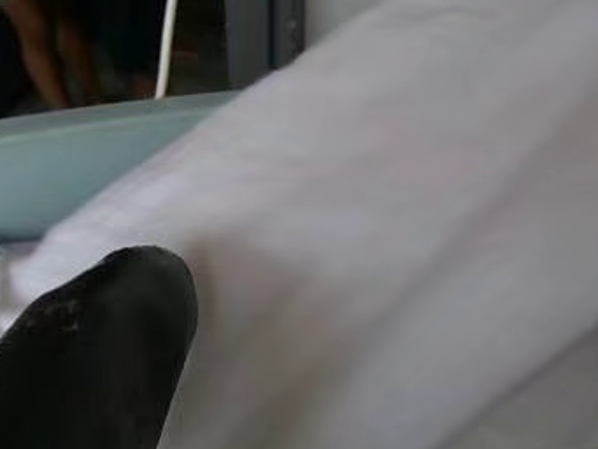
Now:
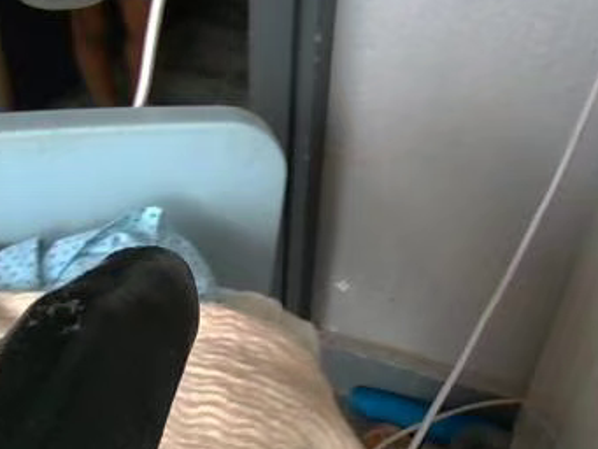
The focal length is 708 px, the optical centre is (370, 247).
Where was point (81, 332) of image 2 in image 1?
on the gripper
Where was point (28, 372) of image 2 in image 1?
on the gripper
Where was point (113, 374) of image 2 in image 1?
on the gripper
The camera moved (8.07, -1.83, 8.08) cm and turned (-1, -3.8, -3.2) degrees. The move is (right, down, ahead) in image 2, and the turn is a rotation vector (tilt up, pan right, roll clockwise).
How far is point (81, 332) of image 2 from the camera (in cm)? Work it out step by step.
Match in image 1: it moves with the camera, so can't triangulate
Depth by eye ~ 7.1 cm
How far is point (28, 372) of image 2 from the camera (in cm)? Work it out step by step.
Match in image 1: it moves with the camera, so can't triangulate
Depth by eye ~ 6.5 cm
